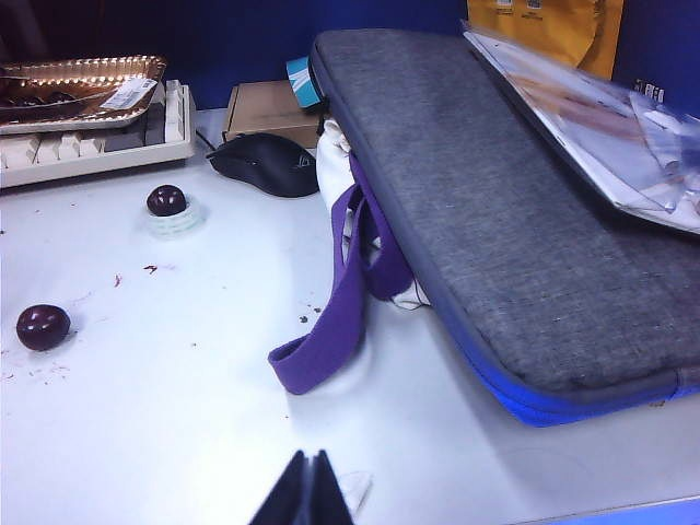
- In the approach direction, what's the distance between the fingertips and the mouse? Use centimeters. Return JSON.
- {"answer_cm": 37.8}
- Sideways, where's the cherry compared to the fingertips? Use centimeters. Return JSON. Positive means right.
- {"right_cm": -18.7}
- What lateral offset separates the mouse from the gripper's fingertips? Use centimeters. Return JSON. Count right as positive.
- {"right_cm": -8.4}
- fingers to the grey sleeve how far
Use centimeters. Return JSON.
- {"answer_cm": 23.3}
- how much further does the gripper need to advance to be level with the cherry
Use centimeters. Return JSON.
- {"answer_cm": 17.4}
